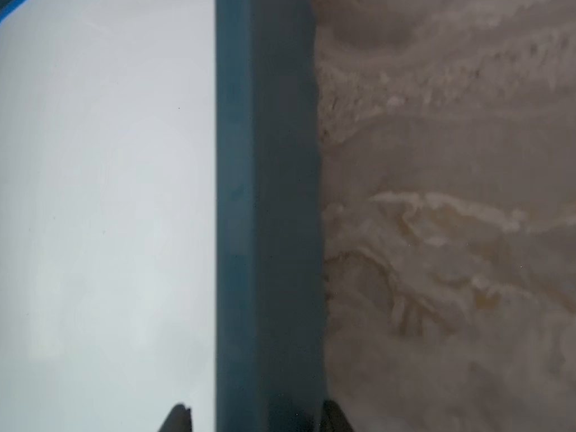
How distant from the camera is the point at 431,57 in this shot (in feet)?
0.394

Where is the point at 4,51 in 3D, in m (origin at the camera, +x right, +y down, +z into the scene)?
(-0.175, -0.094, 0.216)

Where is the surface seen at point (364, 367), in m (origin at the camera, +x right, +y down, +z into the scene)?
(0.024, 0.045, 0.123)

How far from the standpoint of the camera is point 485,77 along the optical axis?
112mm

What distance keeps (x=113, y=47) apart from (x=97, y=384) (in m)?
0.127

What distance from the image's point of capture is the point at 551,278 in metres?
0.101

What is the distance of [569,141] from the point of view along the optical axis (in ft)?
0.334

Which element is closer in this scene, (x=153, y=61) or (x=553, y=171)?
(x=553, y=171)

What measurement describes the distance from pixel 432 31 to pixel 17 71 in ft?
0.722

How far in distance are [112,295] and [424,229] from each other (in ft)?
0.372

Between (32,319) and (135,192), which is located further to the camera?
(32,319)

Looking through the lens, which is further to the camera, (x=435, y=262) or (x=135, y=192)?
(x=135, y=192)

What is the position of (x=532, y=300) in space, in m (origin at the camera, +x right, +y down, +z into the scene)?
(0.062, 0.020, 0.103)

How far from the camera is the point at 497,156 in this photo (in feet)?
0.359

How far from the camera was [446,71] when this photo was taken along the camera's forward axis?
4.63 inches

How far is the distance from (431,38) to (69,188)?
0.155 m

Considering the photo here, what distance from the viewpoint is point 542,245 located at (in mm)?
103

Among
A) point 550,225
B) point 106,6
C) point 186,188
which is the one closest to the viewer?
point 550,225

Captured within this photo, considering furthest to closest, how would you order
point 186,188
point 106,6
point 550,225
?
point 106,6
point 186,188
point 550,225

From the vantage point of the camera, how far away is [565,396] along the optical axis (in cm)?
9.8

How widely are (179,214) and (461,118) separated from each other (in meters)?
0.092

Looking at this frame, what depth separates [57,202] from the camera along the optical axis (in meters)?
0.167

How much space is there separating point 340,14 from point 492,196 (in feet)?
0.257
